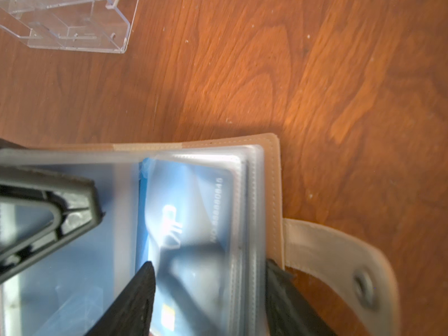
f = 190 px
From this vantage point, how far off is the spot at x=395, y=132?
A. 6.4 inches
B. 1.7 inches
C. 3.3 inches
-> C. 3.3 inches
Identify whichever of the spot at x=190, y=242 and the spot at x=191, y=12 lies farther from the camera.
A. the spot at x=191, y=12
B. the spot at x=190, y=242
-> A. the spot at x=191, y=12
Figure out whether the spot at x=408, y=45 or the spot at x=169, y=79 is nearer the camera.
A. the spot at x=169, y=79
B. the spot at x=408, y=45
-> B. the spot at x=408, y=45
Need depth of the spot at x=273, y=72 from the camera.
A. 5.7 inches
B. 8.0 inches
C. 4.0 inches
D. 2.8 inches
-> C. 4.0 inches
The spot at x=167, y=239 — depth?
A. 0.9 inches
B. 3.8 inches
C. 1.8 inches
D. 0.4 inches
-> B. 3.8 inches
